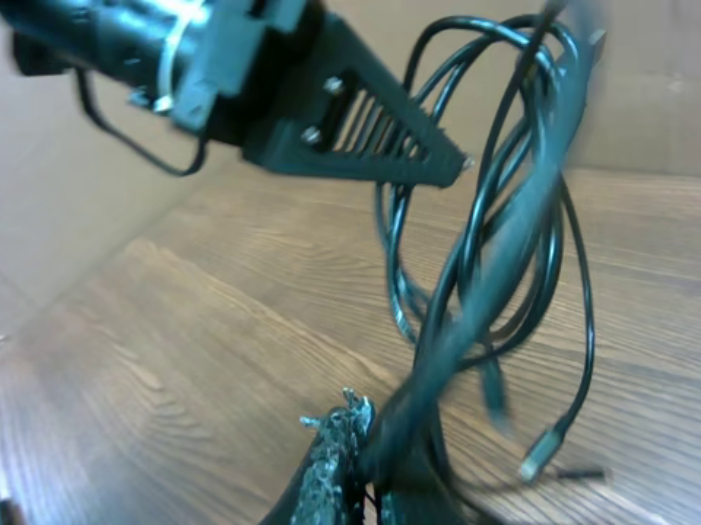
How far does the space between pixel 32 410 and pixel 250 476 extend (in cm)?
42.9

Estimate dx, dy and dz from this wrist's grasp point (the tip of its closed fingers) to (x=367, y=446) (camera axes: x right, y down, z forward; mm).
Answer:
(-2, -5, -20)

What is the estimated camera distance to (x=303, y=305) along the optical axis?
633mm

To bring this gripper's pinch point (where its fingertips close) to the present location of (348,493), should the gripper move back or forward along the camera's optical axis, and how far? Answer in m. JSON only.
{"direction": "back", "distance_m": 0.033}

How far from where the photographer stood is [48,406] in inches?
27.42

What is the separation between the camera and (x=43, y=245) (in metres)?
0.919

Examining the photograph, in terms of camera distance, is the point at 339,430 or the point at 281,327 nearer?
the point at 339,430

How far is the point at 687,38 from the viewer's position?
438mm

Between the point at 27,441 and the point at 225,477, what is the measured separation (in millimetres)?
358

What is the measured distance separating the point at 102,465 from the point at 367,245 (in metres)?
0.421

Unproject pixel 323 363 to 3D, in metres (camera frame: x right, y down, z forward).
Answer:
(-0.030, 0.115, 0.541)

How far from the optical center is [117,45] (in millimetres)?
190

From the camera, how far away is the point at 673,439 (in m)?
0.342

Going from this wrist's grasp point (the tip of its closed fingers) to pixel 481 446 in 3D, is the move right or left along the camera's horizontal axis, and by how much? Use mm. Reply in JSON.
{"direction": "right", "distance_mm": 107}

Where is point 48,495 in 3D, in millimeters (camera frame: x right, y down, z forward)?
(-349, 270, 567)

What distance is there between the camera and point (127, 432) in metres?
0.591

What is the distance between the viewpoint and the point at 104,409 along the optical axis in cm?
64.3

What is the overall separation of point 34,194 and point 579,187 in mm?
915

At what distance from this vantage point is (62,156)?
901 mm

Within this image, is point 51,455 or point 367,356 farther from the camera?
point 51,455

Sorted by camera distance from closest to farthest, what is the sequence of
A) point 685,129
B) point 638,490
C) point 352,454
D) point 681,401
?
point 352,454
point 638,490
point 681,401
point 685,129

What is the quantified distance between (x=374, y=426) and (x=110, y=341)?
779mm

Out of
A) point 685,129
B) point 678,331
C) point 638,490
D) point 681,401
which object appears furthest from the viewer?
point 685,129

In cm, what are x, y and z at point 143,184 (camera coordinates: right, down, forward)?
(-43.0, -16.4, 101.3)

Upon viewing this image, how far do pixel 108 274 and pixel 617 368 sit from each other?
2.901ft

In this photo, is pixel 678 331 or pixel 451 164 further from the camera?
pixel 678 331

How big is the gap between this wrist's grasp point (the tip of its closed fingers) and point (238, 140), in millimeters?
132
